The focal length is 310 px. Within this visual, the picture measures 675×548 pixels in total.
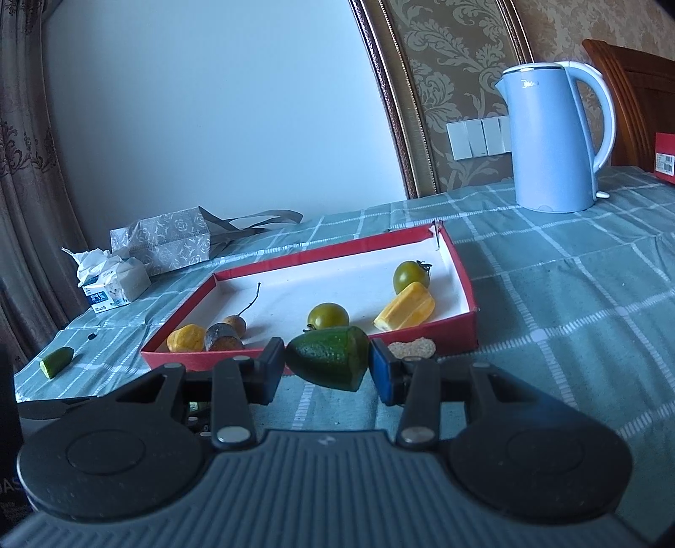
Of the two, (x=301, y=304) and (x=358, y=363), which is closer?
(x=358, y=363)

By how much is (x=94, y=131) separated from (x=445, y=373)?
130.4 cm

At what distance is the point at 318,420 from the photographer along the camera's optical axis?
19.6 centimetres

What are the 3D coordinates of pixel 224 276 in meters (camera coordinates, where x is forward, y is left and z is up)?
(0.439, 0.145, -0.012)

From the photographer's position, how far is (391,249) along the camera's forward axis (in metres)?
0.380

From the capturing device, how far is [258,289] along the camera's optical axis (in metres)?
0.412

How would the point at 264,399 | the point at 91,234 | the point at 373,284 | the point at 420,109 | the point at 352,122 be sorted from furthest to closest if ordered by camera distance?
the point at 91,234 > the point at 352,122 > the point at 420,109 > the point at 373,284 > the point at 264,399

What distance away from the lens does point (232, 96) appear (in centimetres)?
75.8

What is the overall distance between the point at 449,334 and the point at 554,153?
14.48 inches

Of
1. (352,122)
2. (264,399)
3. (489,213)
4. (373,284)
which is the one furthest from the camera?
(352,122)

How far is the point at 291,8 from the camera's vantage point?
2.021ft

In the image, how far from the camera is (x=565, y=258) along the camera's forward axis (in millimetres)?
267

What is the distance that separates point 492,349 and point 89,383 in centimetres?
44.4

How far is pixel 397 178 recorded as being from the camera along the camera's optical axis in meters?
0.759

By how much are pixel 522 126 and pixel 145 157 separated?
1039 mm

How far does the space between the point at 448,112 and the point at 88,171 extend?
4.097 ft

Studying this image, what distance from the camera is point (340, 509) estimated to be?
0.126 ft

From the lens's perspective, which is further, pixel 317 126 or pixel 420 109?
pixel 317 126

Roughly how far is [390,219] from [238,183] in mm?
495

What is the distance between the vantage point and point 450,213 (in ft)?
1.637

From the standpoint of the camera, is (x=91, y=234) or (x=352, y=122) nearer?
(x=352, y=122)

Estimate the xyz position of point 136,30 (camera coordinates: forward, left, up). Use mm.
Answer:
(685, 637, 805)

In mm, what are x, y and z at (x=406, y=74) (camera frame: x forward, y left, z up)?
(600, -184, 440)
